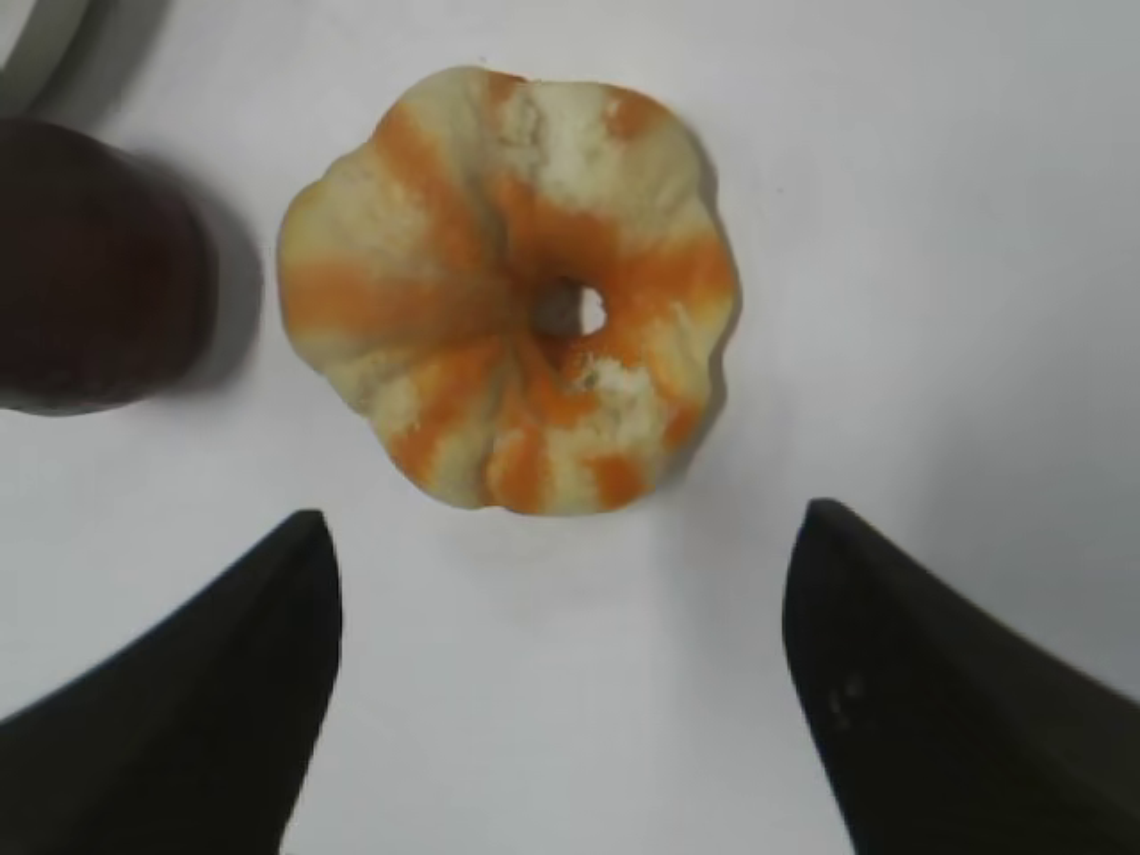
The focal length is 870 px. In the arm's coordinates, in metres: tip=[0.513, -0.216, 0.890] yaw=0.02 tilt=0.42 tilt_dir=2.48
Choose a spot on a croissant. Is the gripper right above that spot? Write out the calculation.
Croissant: at (508, 294)
Where the gripper would land: (675, 449)
Offset right in the image ≈ -0.035 m
Offset up in the image ≈ 0.035 m
Image right, in the arm's axes = (cos(yaw), sin(yaw)) = (cos(0.02), sin(0.02)) = (1.000, 0.020)
Image up, in the arm's axes = (-sin(yaw), cos(yaw)) = (-0.020, 1.000)
Move = offset right · image right + offset up · image up = -0.035 · (1.000, 0.020) + 0.035 · (-0.020, 1.000) = (-0.036, 0.034) m
Target = tip + move = (0.513, -0.216) + (-0.036, 0.034) = (0.477, -0.182) m
Distance to move = √((-0.036)² + 0.034²) = 0.050 m
Lined up (within 0.02 m)? 0.050 ≥ 0.02, so no
